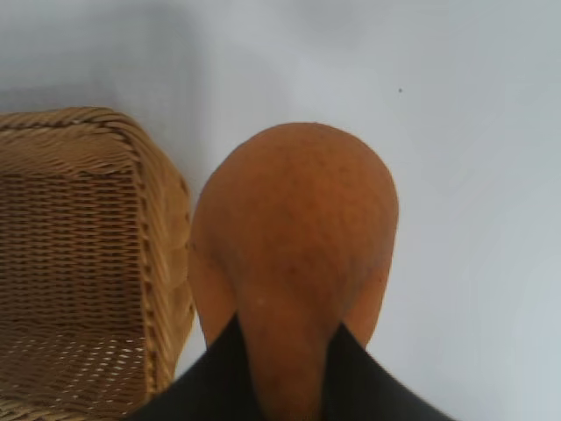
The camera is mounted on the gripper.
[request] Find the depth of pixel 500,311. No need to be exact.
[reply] Approximately 28 centimeters.
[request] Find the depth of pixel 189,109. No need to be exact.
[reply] Approximately 31 centimeters.
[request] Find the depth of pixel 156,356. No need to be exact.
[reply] Approximately 24 centimeters.
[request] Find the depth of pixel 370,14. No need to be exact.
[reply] Approximately 28 centimeters.
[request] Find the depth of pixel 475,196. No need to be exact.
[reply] Approximately 28 centimeters.
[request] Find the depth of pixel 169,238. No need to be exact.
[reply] Approximately 24 centimeters.
